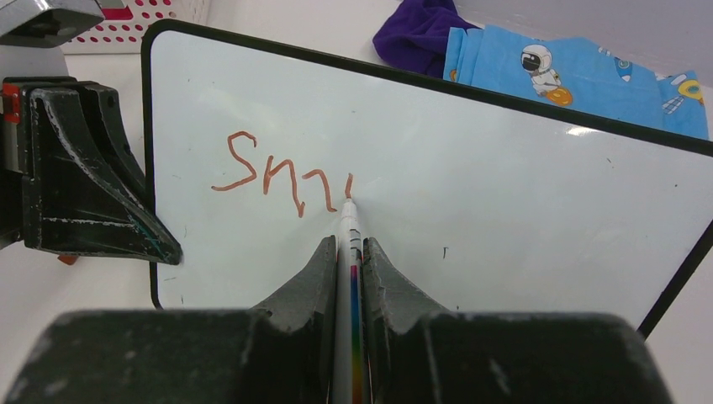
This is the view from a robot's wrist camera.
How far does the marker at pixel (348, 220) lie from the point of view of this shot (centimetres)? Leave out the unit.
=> 16.2
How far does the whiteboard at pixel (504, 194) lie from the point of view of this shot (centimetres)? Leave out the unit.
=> 16.4
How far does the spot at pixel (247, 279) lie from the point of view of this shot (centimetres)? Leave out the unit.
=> 23.1
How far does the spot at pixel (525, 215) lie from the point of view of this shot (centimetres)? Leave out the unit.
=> 16.4
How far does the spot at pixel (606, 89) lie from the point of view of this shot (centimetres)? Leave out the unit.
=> 40.3
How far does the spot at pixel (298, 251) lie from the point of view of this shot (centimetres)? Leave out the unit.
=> 21.2
